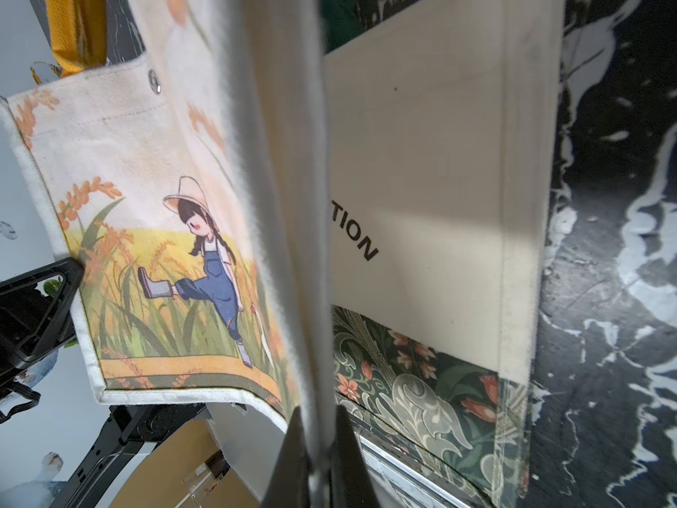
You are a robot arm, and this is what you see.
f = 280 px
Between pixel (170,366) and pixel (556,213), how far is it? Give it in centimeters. 28.4
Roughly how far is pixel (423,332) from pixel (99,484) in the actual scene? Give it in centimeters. 45.8
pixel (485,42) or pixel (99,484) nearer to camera pixel (485,42)
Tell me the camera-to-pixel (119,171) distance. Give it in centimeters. 19.4
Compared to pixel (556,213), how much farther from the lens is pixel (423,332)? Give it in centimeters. 6.5
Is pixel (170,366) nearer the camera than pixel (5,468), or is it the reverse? pixel (170,366)
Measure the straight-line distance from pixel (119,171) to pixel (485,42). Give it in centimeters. 22.8
